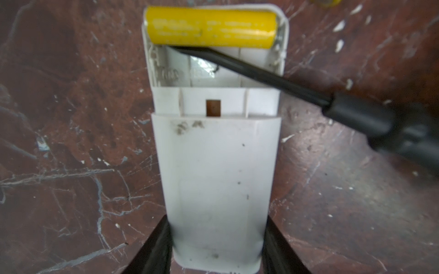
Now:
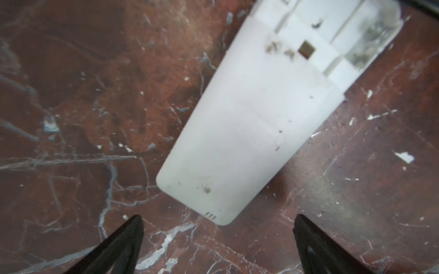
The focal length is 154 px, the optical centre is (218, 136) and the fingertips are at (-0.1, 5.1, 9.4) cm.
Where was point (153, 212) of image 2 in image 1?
[139, 221]
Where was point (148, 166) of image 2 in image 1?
[126, 178]
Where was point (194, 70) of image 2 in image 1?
[146, 81]
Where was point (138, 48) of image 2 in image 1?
[94, 66]
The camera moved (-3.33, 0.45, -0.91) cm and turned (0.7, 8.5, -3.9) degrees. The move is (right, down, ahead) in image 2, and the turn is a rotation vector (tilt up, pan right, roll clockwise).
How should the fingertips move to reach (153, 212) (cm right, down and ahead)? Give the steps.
Match in image 1: (139, 221)
Lens distortion: small
Without the rotation = (139, 221) rotated by (-0.7, -8.5, 3.9) degrees = (100, 225)
Disparity in x = 100 − 153 = -53 px
Pixels from centre = 100 − 218 = -118 px
Depth = (focal length × move right − pixels from centre × move ahead) / disparity = (154 × (-3.33) − (-118) × (-0.91)) / (-53) = (-512.82 − 107.38) / (-53) = -620.2 / (-53) = 11.7 cm
Right of the camera ≈ -5.0 cm
Down from the camera ≈ 5.4 cm
Offset = (right, down, depth) − fingertips = (-5.0, 5.4, 11.7) − (-0.1, 5.1, 9.4) = (-4.9, 0.3, 2.3) cm
Between the fingers? no
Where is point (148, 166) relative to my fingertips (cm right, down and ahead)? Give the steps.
Match in image 1: (126, 178)
Lens distortion: small
Without the rotation = (126, 178) rotated by (-0.7, -8.5, 3.9) degrees = (88, 177)
Disparity in x = 88 − 148 = -60 px
Pixels from centre = 88 − 218 = -130 px
Depth = (focal length × move right − pixels from centre × move ahead) / disparity = (154 × (-3.33) − (-130) × (-0.91)) / (-60) = (-512.82 − 118.3) / (-60) = -631.12 / (-60) = 10.5 cm
Right of the camera = (x − centre x) × depth / focal length = (148 − 218) × 10.5 / 154 = -4.8 cm
Down from the camera = (y − centre y) × depth / focal length = (166 − 136) × 10.5 / 154 = 2.0 cm
Offset = (right, down, depth) − fingertips = (-4.8, 2.0, 10.5) − (-0.1, 5.1, 9.4) = (-4.7, -3.1, 1.1) cm
Between the fingers? no
